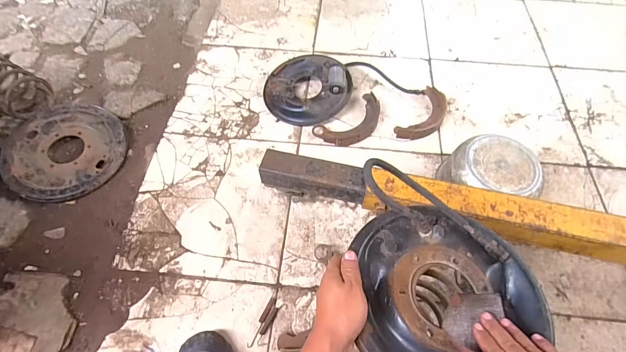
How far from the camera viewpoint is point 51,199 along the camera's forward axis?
2.820 ft

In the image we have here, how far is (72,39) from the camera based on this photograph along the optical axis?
120.5cm

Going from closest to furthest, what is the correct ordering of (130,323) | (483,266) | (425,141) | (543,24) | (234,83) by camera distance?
(483,266)
(130,323)
(425,141)
(234,83)
(543,24)

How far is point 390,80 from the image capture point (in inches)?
42.90

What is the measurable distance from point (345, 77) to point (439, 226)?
63.1cm

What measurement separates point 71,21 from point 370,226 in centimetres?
140.4

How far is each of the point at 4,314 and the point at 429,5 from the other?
1573mm

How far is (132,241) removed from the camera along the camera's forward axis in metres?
0.82

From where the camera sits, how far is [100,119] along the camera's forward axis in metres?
0.97

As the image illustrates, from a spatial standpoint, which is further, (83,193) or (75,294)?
(83,193)

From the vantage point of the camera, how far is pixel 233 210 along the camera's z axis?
0.86m

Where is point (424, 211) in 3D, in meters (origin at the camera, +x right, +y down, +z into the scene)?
(0.175, 0.056, 0.526)

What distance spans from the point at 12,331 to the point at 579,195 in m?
1.35

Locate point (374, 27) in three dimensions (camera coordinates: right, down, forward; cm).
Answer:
(22.4, -54.7, 123.6)

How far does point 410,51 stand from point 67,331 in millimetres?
1229

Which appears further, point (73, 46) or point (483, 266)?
point (73, 46)

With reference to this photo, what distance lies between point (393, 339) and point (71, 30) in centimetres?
147.1

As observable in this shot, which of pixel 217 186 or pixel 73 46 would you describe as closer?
pixel 217 186

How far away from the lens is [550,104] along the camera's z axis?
1033 mm

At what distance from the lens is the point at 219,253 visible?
79.7cm

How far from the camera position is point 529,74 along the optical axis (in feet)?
3.64

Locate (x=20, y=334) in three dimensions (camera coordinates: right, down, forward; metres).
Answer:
(-0.589, 0.320, 0.678)

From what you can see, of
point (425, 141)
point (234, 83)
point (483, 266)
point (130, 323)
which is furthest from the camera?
point (234, 83)
